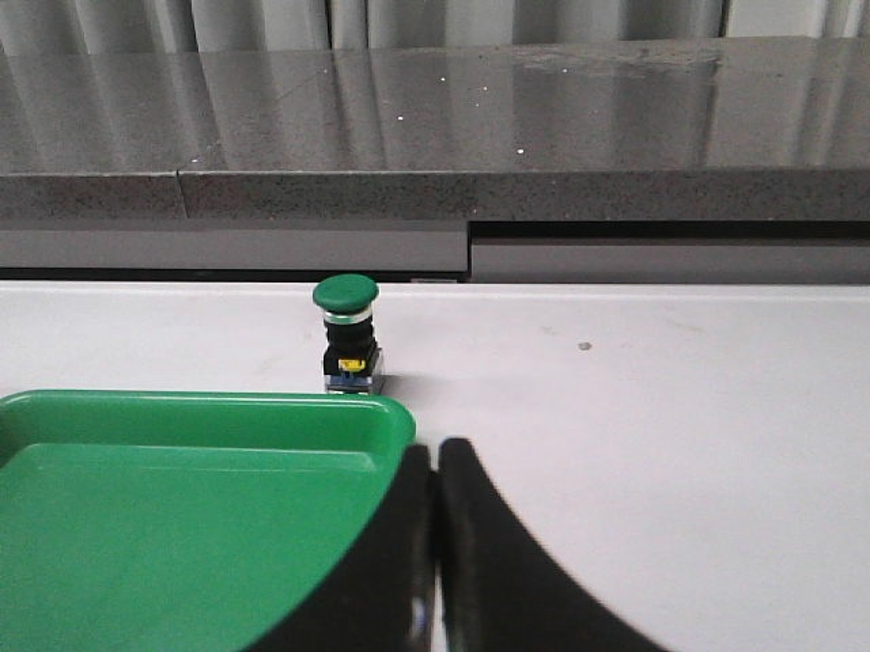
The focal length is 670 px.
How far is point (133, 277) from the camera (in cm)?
58.8
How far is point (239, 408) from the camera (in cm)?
38.0
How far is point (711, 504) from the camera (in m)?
0.336
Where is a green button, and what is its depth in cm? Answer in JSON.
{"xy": [345, 292], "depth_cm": 38.4}
